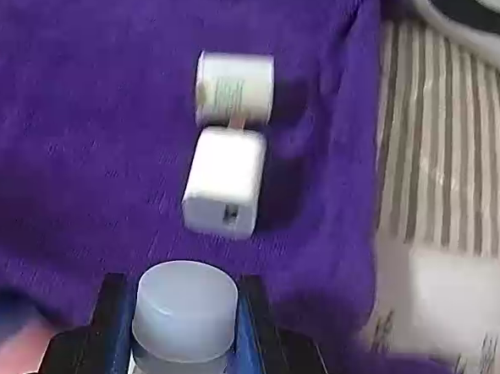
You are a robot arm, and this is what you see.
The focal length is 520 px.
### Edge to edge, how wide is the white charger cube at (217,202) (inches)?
Looks like 1 in.

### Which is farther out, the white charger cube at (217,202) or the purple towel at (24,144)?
The purple towel sits farther back.

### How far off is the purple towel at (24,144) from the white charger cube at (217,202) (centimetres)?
That's roughly 10 cm.

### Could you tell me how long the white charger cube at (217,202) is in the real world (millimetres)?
It measures roughly 40 mm.

